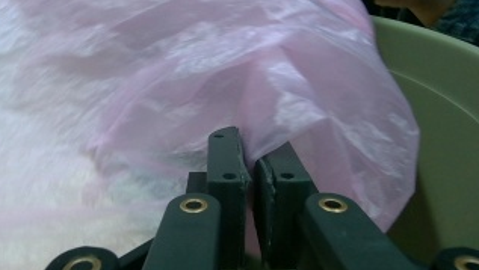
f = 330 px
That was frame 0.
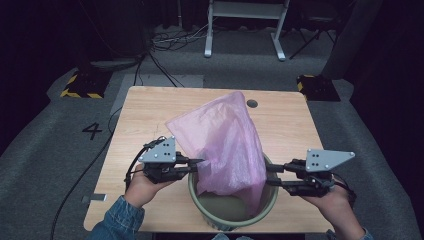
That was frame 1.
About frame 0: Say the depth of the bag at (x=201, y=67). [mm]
122 millimetres

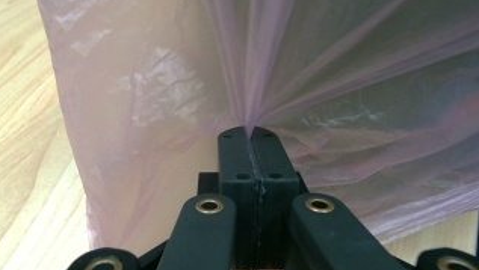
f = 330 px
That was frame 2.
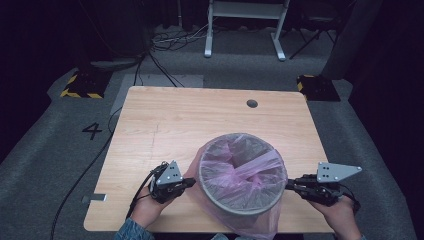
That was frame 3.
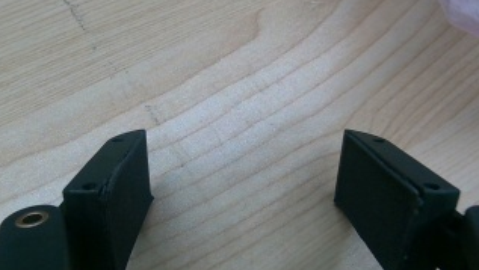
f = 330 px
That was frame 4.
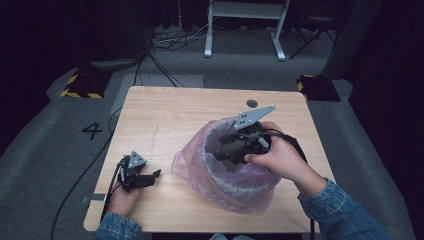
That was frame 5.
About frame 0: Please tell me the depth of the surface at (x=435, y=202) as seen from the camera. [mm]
221 millimetres

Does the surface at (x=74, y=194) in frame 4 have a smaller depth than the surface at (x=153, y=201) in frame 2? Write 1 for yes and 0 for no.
1

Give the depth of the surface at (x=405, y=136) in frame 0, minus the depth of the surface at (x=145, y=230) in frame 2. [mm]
-40 millimetres

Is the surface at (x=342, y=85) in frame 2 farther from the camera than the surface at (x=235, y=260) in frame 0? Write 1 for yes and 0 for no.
1

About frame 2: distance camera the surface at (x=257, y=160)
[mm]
95 millimetres

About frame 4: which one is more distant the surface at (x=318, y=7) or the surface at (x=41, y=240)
The surface at (x=318, y=7)

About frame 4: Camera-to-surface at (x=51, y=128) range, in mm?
114 millimetres

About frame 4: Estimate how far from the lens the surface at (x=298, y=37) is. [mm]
144 millimetres

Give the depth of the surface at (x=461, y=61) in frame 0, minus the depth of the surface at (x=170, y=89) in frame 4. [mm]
76 millimetres

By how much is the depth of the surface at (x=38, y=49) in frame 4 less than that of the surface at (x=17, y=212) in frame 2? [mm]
45 millimetres

